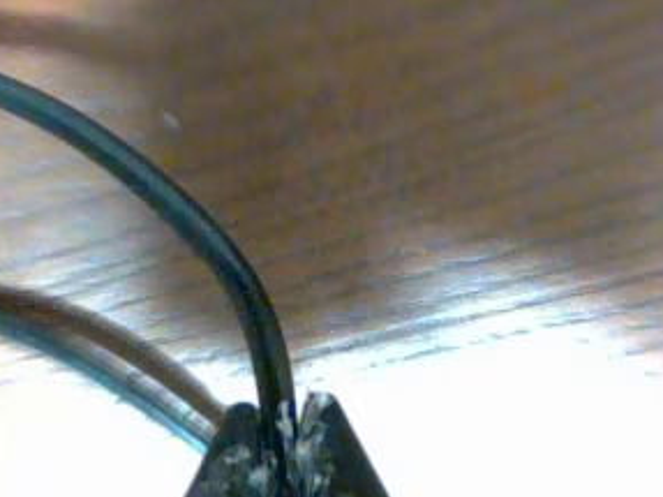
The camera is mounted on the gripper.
Tell me the distance between the spot at pixel (225, 322) and the spot at pixel (33, 260).
1) 4.9 centimetres
2) 2.1 centimetres
3) 3.2 centimetres
Answer: 3)
What depth does the camera see the spot at pixel (33, 260) at?
1) 6.5 centimetres
2) 11.5 centimetres
3) 3.7 centimetres
4) 2.1 centimetres
Answer: 2)
Measure how far the spot at pixel (488, 135) and the spot at pixel (12, 246) are from each other.
1) 7.5 centimetres
2) 3.7 centimetres
Answer: 1)
How far are the spot at pixel (410, 167) and the spot at pixel (319, 234) from each other? Measure in centimeters.
Answer: 1.6 centimetres
